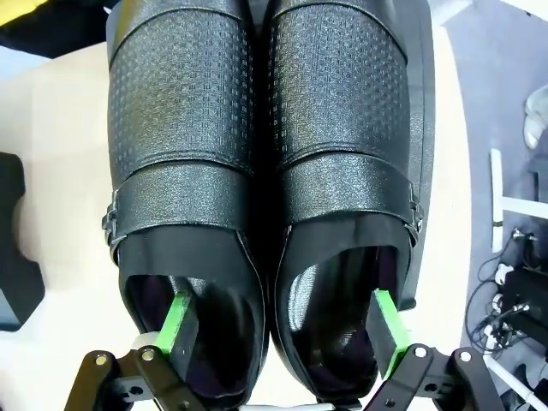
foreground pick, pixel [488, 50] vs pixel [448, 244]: Pixel [448, 244].
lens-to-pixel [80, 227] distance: 27.9 cm.
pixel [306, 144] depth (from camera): 11.4 cm.
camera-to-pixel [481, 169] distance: 113.9 cm.
